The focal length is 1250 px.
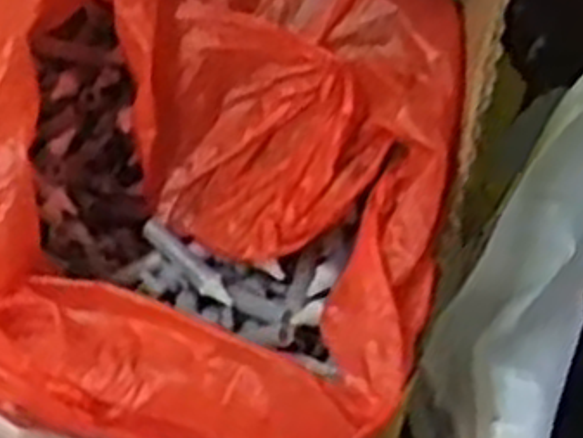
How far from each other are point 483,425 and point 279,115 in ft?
0.486

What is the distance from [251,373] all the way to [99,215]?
0.133 meters

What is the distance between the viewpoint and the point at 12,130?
435 mm

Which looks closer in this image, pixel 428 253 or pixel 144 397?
pixel 144 397

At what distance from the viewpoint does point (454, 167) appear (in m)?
0.493

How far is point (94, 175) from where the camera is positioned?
52.6cm

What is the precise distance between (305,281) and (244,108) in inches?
3.12

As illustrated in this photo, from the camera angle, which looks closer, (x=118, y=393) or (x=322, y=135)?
(x=118, y=393)

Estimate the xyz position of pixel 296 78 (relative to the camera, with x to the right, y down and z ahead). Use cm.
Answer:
(0.1, -5.6, 51.5)

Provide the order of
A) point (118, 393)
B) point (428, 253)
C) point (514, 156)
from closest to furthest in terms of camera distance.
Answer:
point (118, 393) → point (428, 253) → point (514, 156)

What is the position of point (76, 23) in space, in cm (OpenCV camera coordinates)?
(-9.4, -8.6, 55.0)

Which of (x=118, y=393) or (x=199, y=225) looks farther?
(x=199, y=225)

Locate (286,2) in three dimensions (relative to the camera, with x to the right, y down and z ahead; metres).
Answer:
(-0.003, -0.088, 0.524)

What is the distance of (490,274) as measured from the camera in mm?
526

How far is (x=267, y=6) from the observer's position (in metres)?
0.531

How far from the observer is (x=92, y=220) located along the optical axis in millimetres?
520

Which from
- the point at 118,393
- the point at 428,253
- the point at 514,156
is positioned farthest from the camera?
the point at 514,156

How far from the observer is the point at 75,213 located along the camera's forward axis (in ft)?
1.678

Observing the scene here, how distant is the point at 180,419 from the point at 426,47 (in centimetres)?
18.2

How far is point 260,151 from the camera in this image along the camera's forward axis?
20.32 inches

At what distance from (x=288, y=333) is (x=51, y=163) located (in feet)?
0.423

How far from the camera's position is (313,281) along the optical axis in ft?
1.619

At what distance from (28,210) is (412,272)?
0.143 metres
